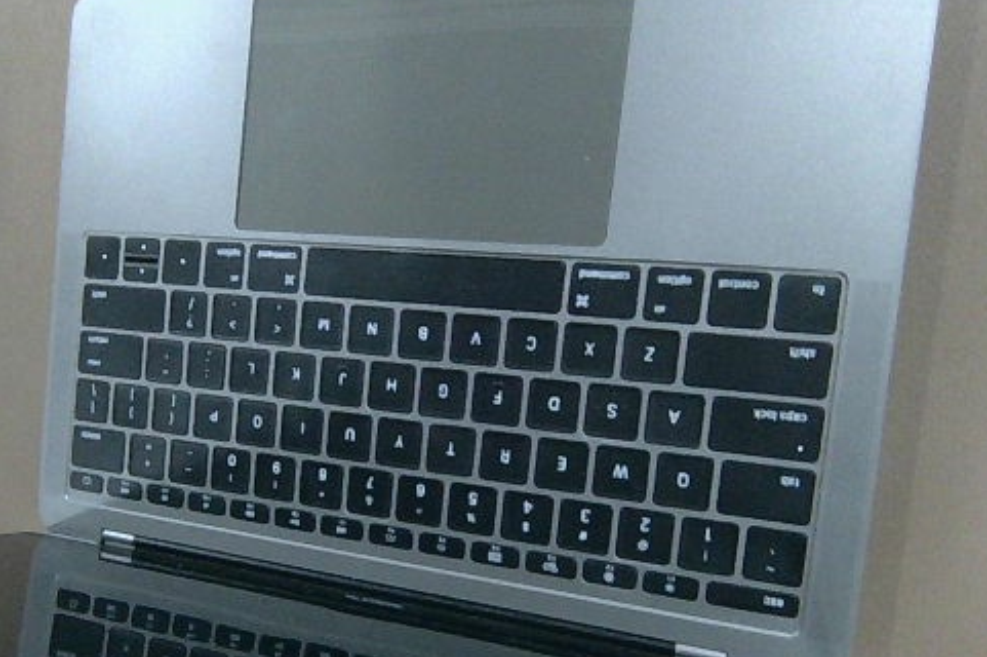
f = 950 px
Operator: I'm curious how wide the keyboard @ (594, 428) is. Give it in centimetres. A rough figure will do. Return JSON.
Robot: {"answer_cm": 10}
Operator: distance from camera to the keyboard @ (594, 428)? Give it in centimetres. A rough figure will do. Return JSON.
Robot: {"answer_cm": 30}
